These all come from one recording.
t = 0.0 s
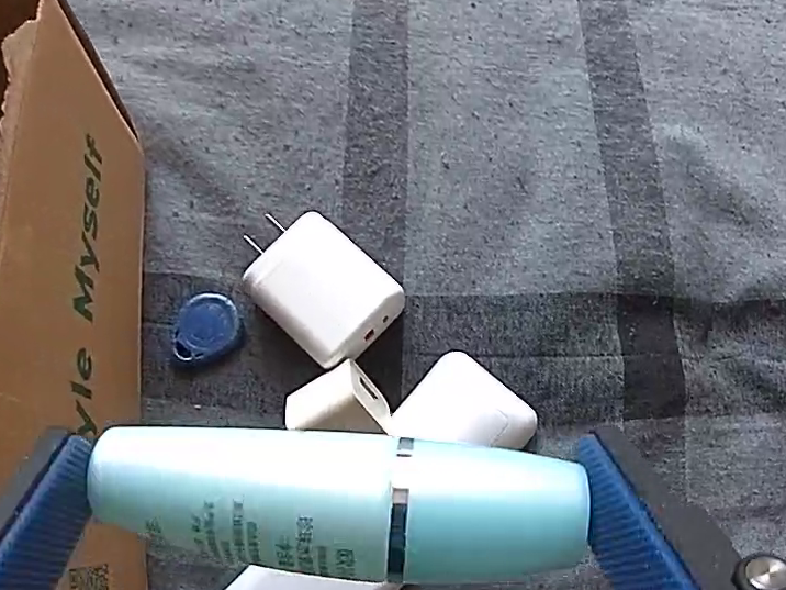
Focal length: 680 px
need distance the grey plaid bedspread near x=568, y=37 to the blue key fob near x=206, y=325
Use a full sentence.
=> The Euclidean distance from the grey plaid bedspread near x=568, y=37 to the blue key fob near x=206, y=325 measures 8.7 inches.
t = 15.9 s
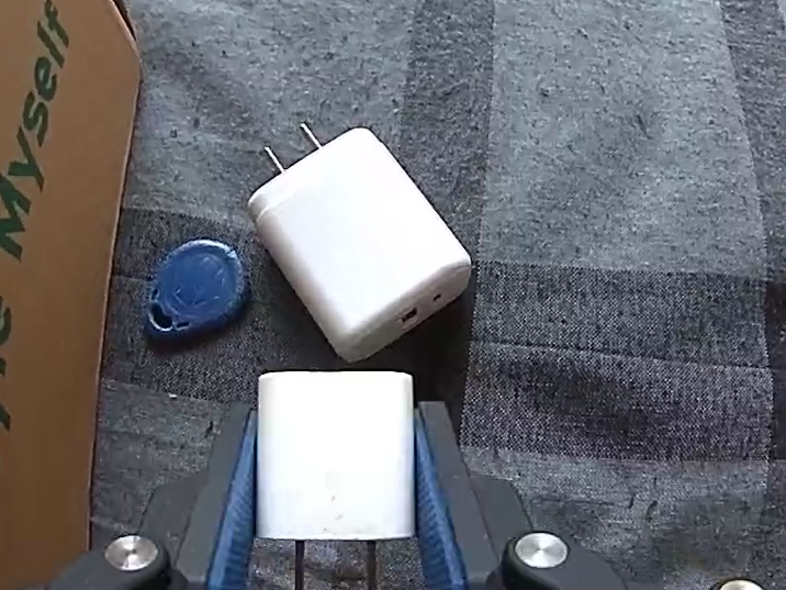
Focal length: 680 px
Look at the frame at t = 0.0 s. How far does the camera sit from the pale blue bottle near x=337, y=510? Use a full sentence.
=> Looking through the camera, the pale blue bottle near x=337, y=510 is about 4.0 inches away.
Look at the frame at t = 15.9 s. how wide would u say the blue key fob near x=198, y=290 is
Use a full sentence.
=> The blue key fob near x=198, y=290 is roughly 1.2 inches across.
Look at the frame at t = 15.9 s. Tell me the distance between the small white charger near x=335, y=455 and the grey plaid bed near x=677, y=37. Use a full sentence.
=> Going straight from the small white charger near x=335, y=455 to the grey plaid bed near x=677, y=37 covers 7.5 inches.
